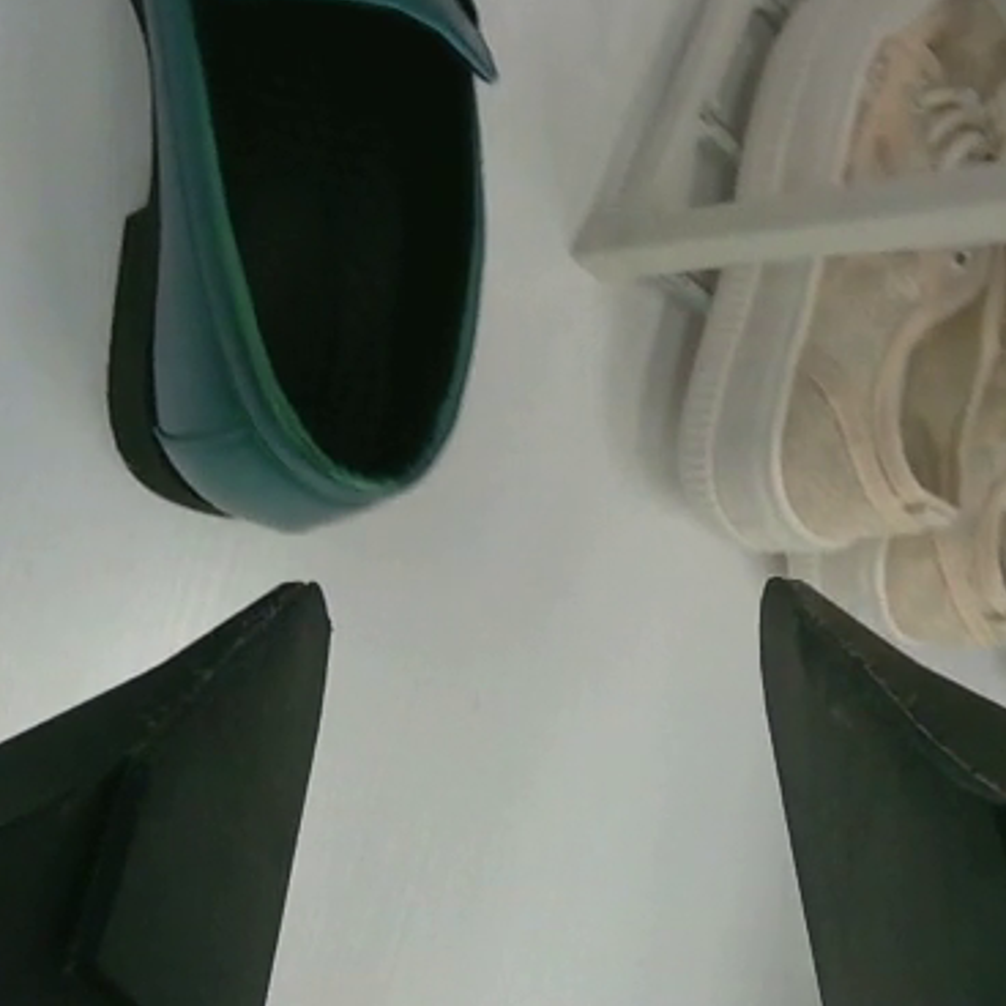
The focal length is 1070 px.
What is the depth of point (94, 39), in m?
0.300
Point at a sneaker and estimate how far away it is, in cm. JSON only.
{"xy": [843, 362], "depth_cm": 35.8}
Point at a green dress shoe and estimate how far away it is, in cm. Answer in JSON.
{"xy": [304, 250], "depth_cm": 31.7}
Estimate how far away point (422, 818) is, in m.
0.382
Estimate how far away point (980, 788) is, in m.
0.076
